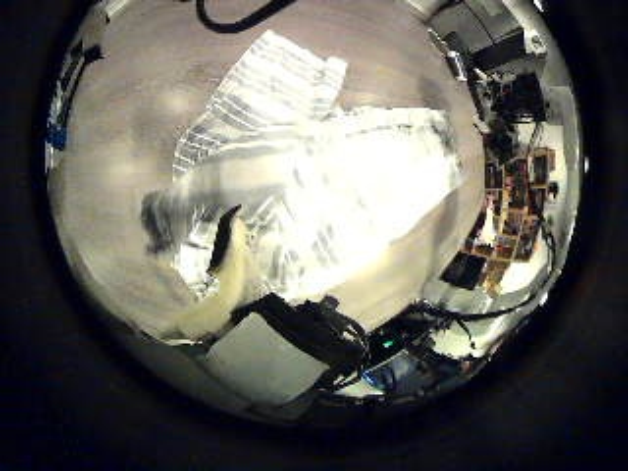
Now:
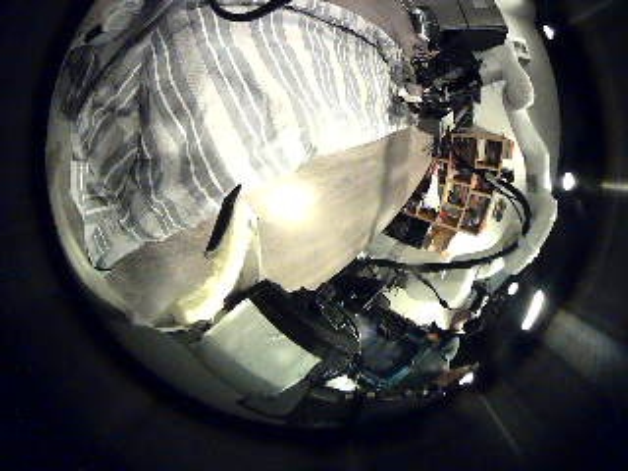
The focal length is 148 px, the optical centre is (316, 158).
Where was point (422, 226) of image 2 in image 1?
[477, 264]
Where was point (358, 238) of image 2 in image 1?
[416, 286]
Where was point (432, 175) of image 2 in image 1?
[487, 209]
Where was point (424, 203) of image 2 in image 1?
[480, 239]
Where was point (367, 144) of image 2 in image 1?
[427, 210]
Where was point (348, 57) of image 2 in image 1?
[411, 146]
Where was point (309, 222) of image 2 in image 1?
[382, 278]
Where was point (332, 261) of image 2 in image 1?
[393, 306]
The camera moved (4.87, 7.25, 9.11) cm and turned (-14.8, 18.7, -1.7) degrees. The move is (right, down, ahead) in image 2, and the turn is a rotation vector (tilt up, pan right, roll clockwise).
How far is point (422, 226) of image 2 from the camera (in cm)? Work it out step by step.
Same point in image 1: (477, 264)
Lens distortion: too large to triangulate
Estimated depth ≈ 206.9 cm
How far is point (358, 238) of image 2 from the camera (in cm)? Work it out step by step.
Same point in image 1: (416, 286)
Lens distortion: too large to triangulate
Estimated depth ≈ 33.4 cm
